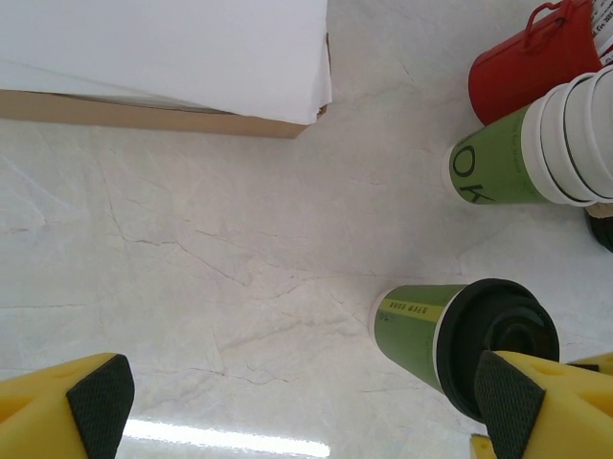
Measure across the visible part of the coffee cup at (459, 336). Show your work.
True span ≈ 9.1 cm
Edges: (413, 374), (522, 286)
Span in pixels = √((522 - 413)² + (374 - 286)²) = 140 px
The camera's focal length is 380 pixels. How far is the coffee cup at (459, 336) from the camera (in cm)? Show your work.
Depth = focal length · true span / span in pixels = 380 · 9.1 / 140 = 24.7 cm
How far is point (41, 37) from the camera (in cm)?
19.1
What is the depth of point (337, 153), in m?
0.320
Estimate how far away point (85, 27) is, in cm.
19.9
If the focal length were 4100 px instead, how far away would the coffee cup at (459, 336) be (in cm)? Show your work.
Depth = focal length · true span / span in pixels = 4100 · 9.1 / 140 = 266.5 cm
